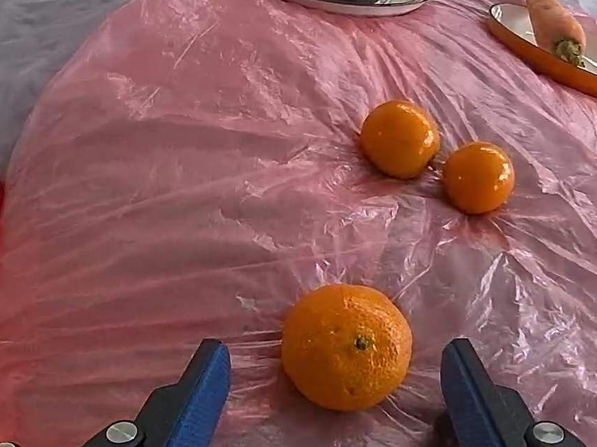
Operator: Is the big orange near 347,340's width bigger than 4 inches?
Robot: No.
Operator: Distance, the carrot near 558,30 to the big orange near 347,340, in inches?
Robot: 13.7 inches.
Operator: What's farther from the viewpoint: the carrot or the big orange near 347,340?
Robot: The carrot.
